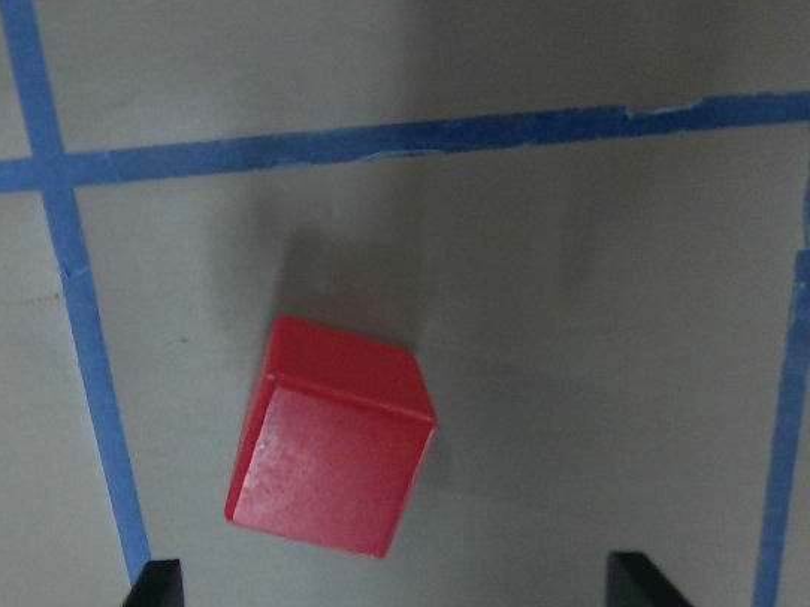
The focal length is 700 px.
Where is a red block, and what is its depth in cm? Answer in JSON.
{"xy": [339, 425], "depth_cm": 19.1}
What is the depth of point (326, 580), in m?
0.28
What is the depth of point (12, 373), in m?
0.24
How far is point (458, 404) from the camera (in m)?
0.25
